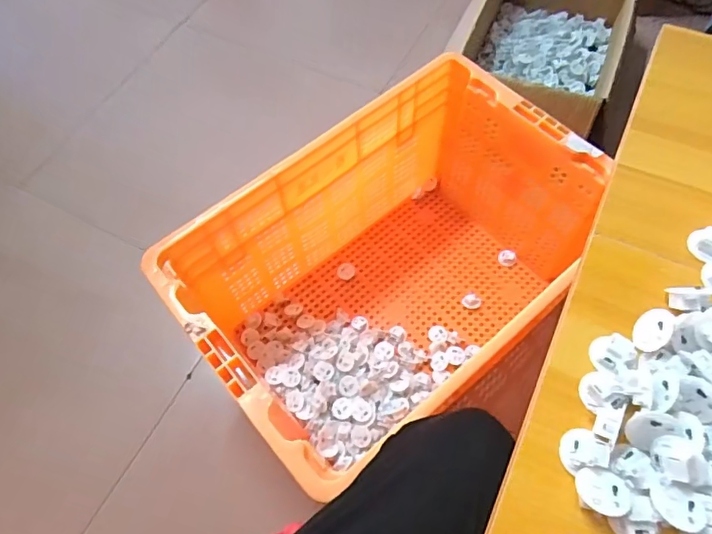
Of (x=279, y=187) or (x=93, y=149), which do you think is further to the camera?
(x=93, y=149)

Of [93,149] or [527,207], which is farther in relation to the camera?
[93,149]

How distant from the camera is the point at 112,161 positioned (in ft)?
4.940

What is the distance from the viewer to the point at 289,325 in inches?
36.08

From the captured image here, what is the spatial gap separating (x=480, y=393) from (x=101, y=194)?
1.260 m

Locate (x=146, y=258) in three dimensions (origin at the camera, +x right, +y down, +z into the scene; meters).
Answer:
(-0.273, -0.011, 0.657)

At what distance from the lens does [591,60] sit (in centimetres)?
117.6

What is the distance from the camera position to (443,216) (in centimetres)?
102.5

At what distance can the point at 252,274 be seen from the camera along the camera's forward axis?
2.792ft

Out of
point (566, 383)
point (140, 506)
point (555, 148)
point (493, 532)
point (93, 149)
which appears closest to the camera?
point (493, 532)

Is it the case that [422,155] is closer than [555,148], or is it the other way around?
[555,148]

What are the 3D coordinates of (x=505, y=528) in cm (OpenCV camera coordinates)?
(9.7, 17.0, 32.7)

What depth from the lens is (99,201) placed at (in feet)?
4.998

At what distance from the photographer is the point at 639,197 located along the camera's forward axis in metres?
0.446

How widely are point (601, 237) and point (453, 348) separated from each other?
476 millimetres

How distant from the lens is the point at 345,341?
874 mm

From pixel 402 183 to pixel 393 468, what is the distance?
24.91 inches

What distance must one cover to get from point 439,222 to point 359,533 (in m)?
0.690

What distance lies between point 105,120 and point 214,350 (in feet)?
3.689

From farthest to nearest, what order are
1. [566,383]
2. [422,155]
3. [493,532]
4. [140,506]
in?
1. [422,155]
2. [140,506]
3. [566,383]
4. [493,532]

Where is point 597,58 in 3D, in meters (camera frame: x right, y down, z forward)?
(0.564, -0.488, 1.178)

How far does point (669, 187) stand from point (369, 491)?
1.263ft

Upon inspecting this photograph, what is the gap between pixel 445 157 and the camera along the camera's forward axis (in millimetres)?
976
